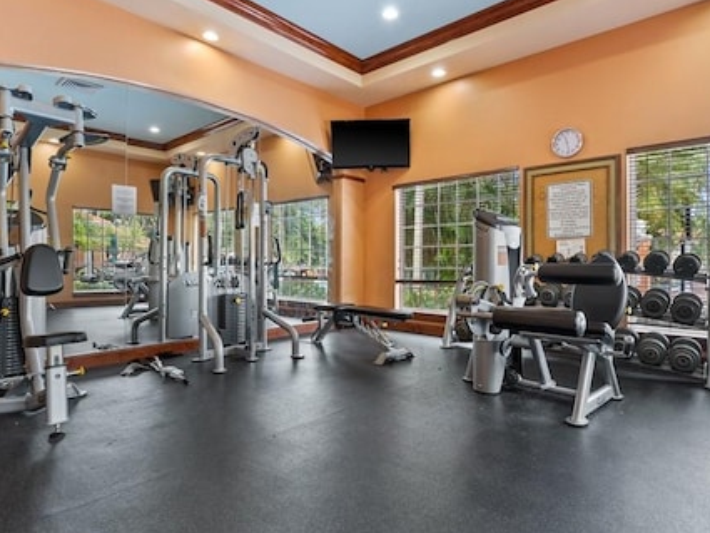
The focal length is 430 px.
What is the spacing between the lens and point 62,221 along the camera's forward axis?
4.09 m

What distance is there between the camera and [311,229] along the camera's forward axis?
6.53 m

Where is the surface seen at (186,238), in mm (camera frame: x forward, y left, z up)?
(5017, 1955, 329)

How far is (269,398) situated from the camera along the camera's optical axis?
3.09 metres

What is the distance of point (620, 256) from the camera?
3996mm

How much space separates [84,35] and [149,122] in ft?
3.10

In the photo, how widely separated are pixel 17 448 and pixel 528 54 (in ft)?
18.7

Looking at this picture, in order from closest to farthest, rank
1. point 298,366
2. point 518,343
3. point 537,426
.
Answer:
point 537,426
point 518,343
point 298,366

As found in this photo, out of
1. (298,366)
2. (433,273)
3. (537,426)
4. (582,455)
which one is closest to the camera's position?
(582,455)

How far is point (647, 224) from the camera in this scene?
14.0 feet

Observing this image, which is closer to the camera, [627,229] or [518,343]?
[518,343]

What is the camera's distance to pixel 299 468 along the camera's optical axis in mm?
2022

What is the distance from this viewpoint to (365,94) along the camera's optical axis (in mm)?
6132

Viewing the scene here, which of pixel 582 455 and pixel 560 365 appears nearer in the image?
pixel 582 455

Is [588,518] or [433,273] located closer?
[588,518]

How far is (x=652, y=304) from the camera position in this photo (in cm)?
384

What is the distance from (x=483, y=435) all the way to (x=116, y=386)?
274 centimetres

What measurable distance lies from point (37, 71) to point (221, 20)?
5.53 feet

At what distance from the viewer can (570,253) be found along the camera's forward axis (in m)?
4.70

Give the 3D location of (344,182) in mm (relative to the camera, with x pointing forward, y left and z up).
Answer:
(6431, 148, 1245)

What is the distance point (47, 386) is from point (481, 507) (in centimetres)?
228

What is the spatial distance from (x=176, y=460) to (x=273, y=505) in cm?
68

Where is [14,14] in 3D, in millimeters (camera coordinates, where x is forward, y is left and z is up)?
(3431, 2708, 2005)
